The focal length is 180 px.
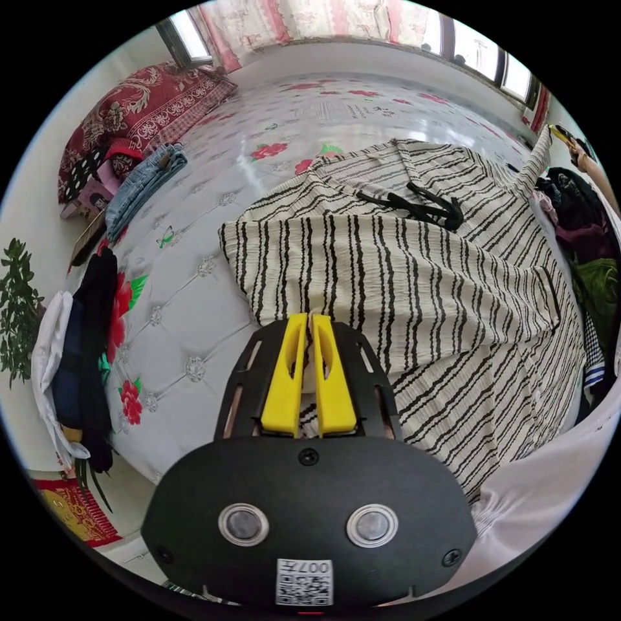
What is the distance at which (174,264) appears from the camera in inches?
9.22

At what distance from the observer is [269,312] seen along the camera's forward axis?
18.2cm

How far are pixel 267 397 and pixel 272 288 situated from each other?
14.0 cm

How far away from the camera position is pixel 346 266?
0.179 m

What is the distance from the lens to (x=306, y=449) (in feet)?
0.158

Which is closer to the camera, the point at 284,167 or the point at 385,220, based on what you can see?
the point at 385,220

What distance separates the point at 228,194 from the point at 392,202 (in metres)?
0.266

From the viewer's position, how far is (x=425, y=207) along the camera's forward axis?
0.597 feet

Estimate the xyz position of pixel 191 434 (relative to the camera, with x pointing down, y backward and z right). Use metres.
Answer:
(0.152, -0.170, -0.154)

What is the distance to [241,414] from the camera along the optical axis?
61mm

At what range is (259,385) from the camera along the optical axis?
73mm

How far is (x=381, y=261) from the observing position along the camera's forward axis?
169 millimetres

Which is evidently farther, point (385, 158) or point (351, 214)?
point (385, 158)

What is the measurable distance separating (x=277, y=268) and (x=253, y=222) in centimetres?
7.1

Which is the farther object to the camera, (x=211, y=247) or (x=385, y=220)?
(x=211, y=247)

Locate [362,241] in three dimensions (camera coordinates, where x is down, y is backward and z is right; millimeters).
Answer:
(-80, -185, 55)

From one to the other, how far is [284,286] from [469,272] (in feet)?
0.724

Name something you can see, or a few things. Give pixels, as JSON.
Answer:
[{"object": "red patterned pillow", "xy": [136, 110]}, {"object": "black drawstring tie", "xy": [419, 209]}]
